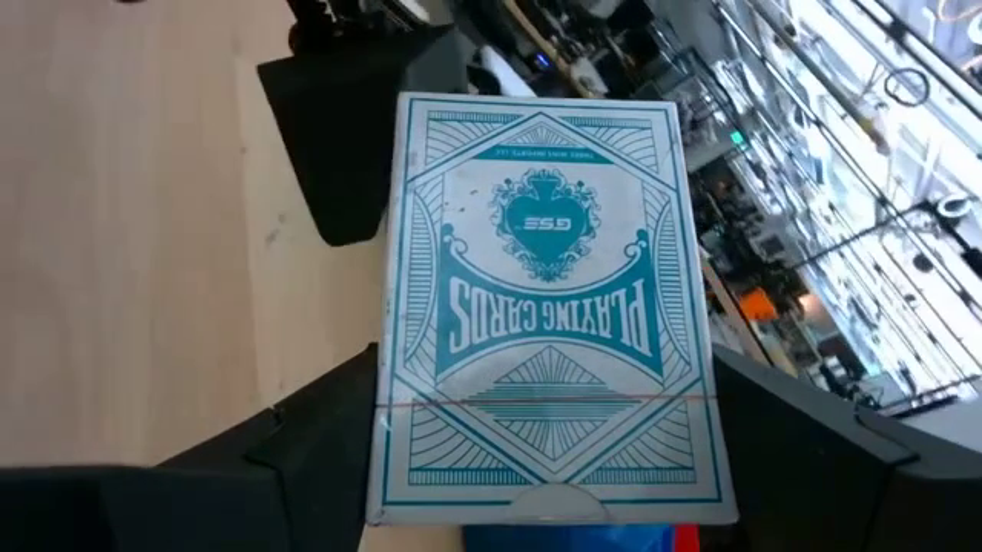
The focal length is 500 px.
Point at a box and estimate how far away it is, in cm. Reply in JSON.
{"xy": [547, 416], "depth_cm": 9.1}
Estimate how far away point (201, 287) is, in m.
0.24
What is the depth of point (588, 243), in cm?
10.4
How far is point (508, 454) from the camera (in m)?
0.09
